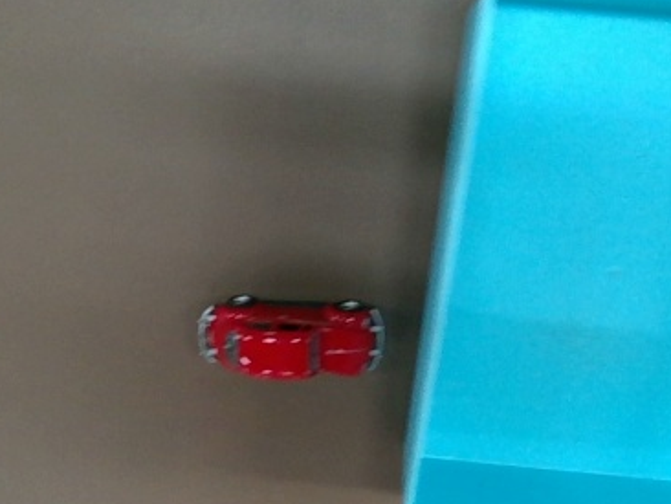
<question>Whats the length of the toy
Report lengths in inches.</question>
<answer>At full length, the toy measures close to 4.7in.</answer>
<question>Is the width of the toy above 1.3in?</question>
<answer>Yes.</answer>
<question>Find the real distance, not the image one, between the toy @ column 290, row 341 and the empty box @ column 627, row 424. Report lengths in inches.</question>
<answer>The straight-line distance between the toy and the empty box is 9.2in.</answer>
